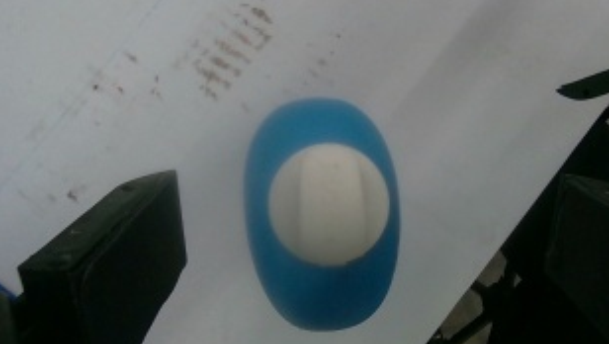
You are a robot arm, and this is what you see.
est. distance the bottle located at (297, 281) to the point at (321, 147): 4 cm
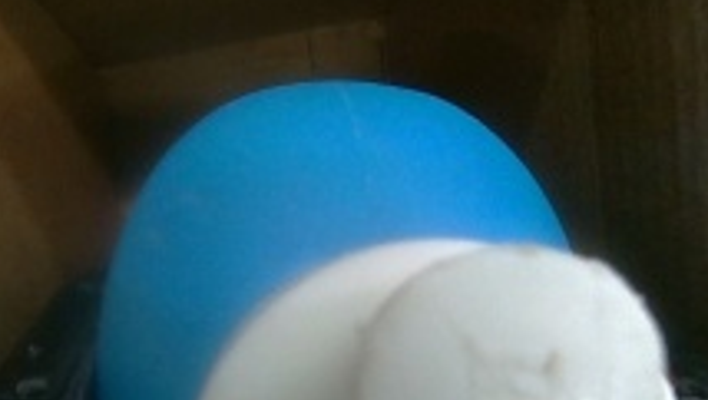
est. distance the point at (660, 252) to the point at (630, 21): 3 cm
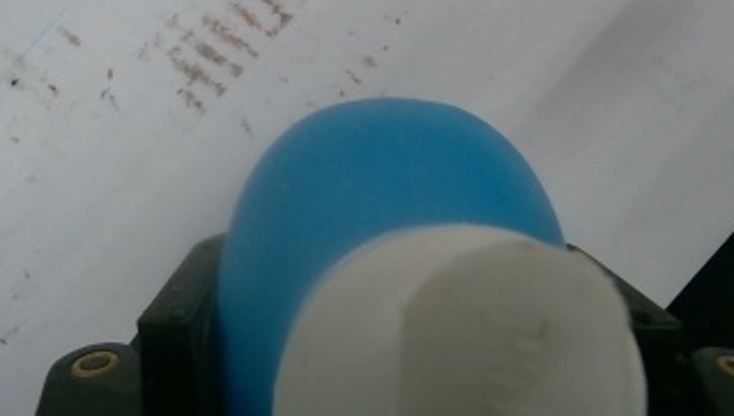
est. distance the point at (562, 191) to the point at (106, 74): 21 cm
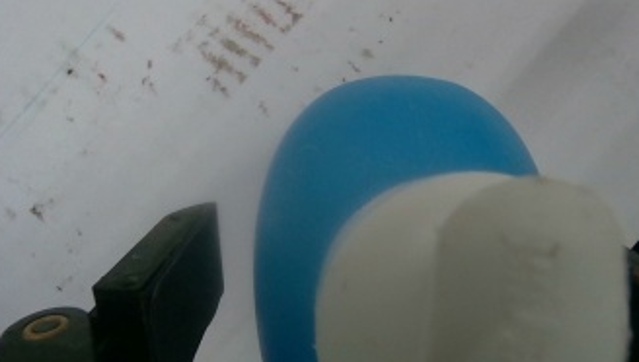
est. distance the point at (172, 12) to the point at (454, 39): 15 cm
